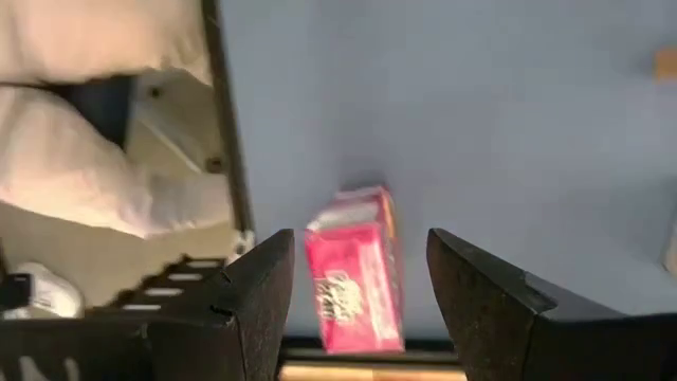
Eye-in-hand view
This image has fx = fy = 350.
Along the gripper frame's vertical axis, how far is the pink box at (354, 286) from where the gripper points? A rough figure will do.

down: 5 centimeters

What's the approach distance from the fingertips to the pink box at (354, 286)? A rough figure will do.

5 centimeters

